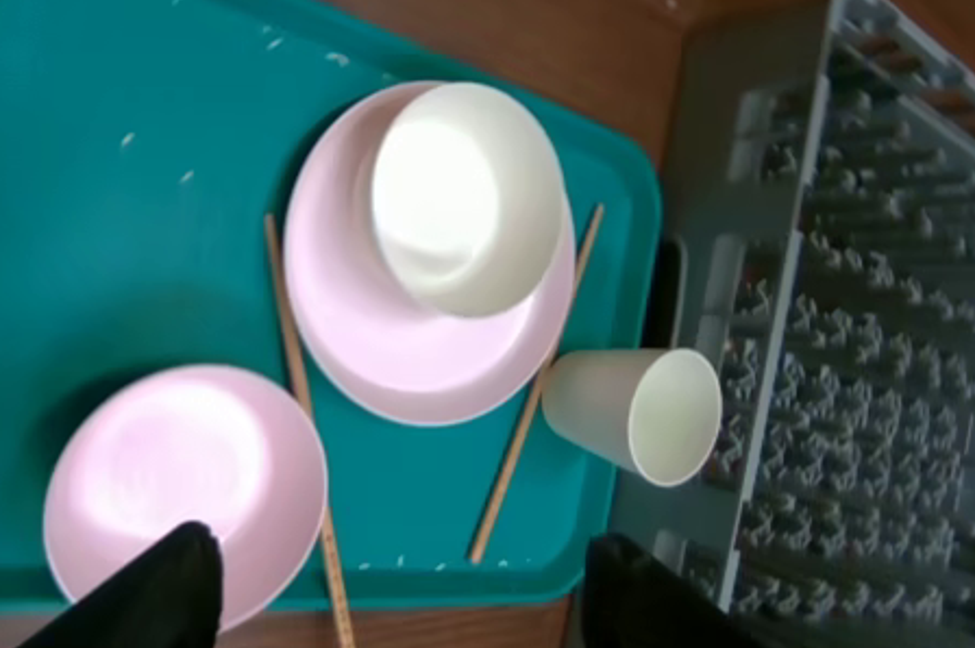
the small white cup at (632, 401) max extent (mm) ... 101
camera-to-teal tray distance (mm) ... 326
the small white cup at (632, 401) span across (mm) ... 66
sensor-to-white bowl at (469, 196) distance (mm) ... 405
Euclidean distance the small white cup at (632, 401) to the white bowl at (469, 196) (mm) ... 144
